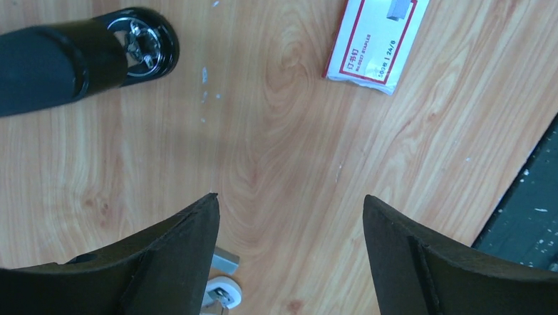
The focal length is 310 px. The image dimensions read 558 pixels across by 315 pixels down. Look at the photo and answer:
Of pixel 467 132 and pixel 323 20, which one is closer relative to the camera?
pixel 323 20

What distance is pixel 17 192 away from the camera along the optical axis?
0.216 metres

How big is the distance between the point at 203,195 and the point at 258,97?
7.9 centimetres

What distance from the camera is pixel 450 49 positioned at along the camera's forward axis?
0.167 meters

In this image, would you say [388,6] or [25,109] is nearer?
[25,109]

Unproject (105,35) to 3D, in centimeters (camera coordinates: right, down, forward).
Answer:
(-6.6, -4.7, 12.1)

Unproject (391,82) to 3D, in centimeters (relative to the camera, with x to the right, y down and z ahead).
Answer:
(6.1, -4.1, 16.5)

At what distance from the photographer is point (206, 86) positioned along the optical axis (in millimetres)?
181

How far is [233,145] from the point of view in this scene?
0.196 meters

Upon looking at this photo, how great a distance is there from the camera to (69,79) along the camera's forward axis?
0.112 m

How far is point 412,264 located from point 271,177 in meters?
0.128

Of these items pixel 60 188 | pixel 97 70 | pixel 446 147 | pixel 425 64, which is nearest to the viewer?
pixel 97 70

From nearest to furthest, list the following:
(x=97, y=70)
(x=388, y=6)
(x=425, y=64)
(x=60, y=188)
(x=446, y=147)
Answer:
(x=97, y=70) < (x=388, y=6) < (x=425, y=64) < (x=446, y=147) < (x=60, y=188)

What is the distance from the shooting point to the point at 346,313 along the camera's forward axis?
26.0 cm

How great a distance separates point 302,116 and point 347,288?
0.151 meters

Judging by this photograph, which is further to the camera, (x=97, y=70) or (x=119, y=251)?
(x=97, y=70)

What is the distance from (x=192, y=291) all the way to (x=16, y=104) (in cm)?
9.5

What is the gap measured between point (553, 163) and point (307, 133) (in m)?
0.163

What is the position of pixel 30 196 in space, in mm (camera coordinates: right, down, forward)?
(-171, 27, 217)

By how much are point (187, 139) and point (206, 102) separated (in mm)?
27

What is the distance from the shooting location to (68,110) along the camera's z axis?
0.623ft

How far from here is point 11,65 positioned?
0.363 feet

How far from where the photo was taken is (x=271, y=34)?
0.168 m
